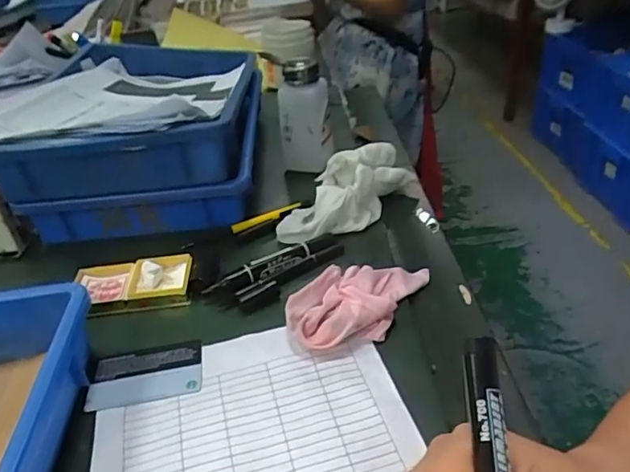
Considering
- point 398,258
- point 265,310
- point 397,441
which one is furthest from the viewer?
point 398,258

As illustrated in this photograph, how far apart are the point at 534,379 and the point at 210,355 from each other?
1054 mm

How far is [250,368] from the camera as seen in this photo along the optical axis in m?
0.39

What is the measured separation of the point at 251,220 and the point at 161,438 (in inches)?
9.60

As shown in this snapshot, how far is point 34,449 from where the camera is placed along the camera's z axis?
0.989 ft

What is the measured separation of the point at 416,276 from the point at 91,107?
0.41 meters

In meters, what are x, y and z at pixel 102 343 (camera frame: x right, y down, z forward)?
(-0.174, 0.088, 0.422)

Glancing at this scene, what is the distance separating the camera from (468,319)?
1.447ft

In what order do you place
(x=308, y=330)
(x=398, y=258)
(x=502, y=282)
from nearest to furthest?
(x=308, y=330), (x=398, y=258), (x=502, y=282)

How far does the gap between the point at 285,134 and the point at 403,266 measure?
22.0 cm

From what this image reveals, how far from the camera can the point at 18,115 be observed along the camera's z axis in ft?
1.69

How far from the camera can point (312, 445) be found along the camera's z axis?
33.8 cm

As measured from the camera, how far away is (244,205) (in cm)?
52.6

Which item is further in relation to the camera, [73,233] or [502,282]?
[502,282]

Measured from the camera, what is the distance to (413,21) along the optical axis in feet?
4.09

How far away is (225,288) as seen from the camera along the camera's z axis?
0.45 metres

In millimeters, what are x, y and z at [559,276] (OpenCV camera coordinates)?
(699, 116, 1516)

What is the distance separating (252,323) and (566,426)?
3.188 feet

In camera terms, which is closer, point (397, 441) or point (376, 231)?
point (397, 441)

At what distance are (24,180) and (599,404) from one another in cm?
121.4

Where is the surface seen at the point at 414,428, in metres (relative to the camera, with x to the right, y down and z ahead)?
(0.064, 0.125, 0.342)

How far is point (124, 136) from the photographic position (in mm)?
460

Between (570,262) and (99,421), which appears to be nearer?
(99,421)
